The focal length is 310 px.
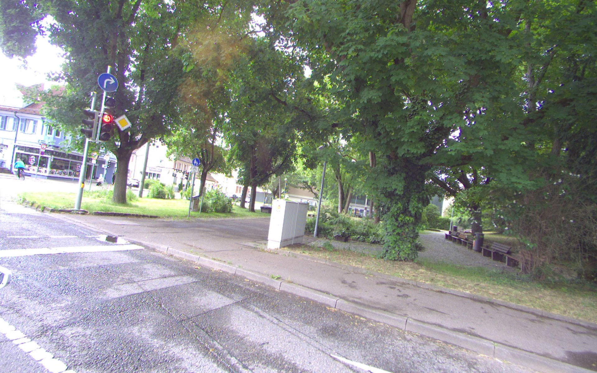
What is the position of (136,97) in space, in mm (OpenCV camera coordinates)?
(-7249, -4161, 13665)

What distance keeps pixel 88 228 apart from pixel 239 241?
4.10 metres

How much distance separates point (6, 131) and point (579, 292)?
52.3 metres

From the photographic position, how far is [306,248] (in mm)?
8823

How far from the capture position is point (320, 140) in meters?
11.2

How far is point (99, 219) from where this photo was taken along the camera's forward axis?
9.99m

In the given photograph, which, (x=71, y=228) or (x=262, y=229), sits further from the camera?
(x=262, y=229)

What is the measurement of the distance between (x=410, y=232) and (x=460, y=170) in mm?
2050

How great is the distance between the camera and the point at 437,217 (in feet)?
142

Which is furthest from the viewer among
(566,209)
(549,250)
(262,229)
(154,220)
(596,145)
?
(262,229)

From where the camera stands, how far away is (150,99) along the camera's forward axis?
11.7 metres

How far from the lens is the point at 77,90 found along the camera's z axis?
1557 cm

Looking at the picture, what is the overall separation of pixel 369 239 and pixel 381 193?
6.90 meters

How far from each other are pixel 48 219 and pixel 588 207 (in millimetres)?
14028

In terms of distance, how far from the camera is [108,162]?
38.2 m

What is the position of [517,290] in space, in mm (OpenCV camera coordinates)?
(4998, 2107, 7054)

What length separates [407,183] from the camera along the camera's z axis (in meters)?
8.42

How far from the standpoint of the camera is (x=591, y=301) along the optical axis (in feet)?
21.7

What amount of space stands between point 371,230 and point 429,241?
6.01 m

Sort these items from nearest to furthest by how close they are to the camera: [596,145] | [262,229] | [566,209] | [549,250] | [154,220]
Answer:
[566,209], [549,250], [596,145], [154,220], [262,229]

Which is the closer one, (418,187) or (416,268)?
(416,268)

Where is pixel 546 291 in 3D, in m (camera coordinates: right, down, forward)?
(5.76, 2.17, 7.17)

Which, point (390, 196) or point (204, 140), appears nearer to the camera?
point (390, 196)
